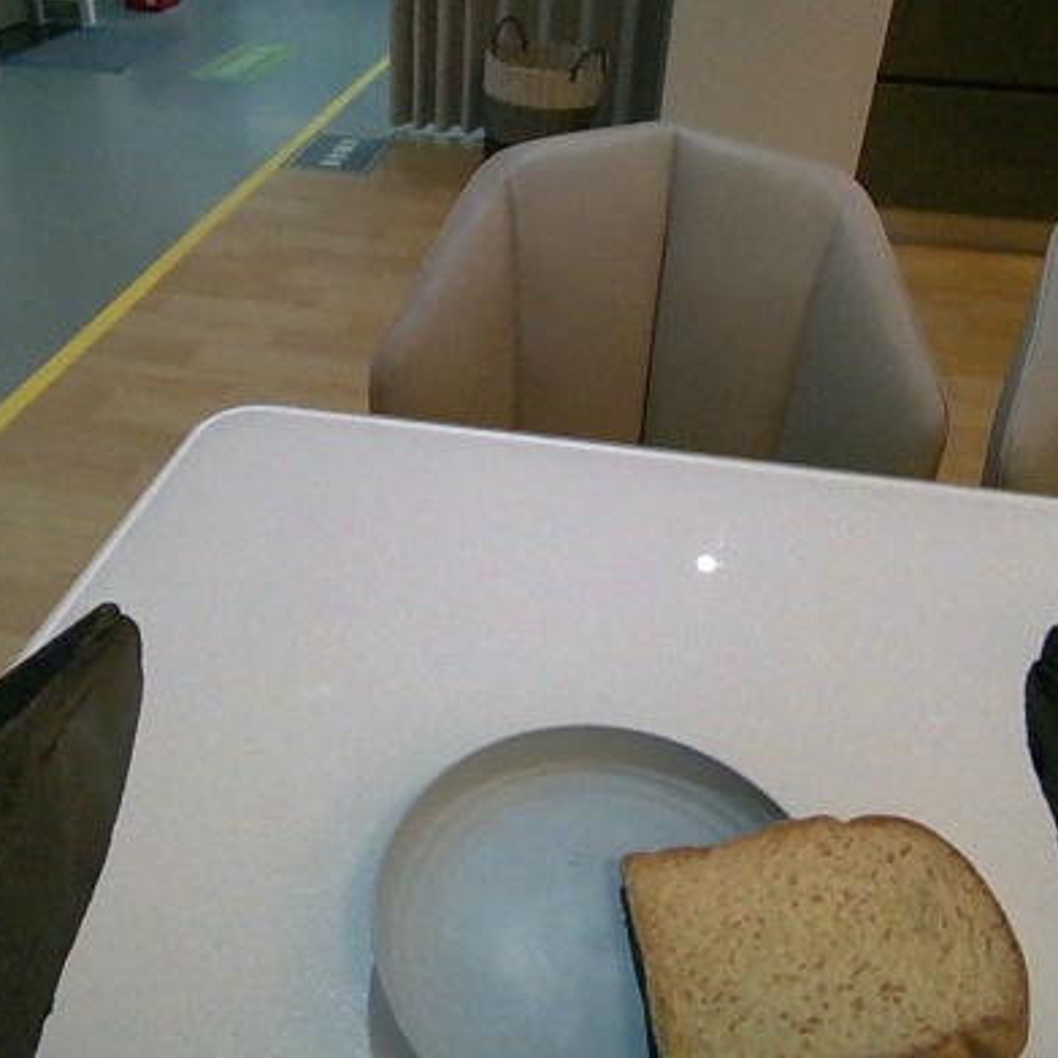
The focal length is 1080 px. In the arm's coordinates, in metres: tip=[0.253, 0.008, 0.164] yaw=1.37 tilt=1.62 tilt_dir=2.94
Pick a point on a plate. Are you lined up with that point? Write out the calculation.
Plate: at (496, 880)
Spot straight below the gripper: below the picture
Error right in the picture: about 0.011 m
Error up in the picture: about 0.253 m
Picture right, in the arm's axes = (cos(yaw), sin(yaw)) = (cos(1.37), sin(1.37)) = (0.199, 0.980)
Picture up, in the arm's axes = (-sin(yaw), cos(yaw)) = (-0.980, 0.199)
Move = error right * picture right + error up * picture up = 0.011 * (0.199, 0.980) + 0.253 * (-0.980, 0.199) = (-0.246, 0.061) m
New position = tip + move = (0.253, 0.008) + (-0.246, 0.061) = (0.007, 0.069) m
Distance to move = sqrt((-0.246)^2 + 0.061^2) = 0.253 m
Lined up (within 0.02 m)? 0.253 >= 0.02, so no
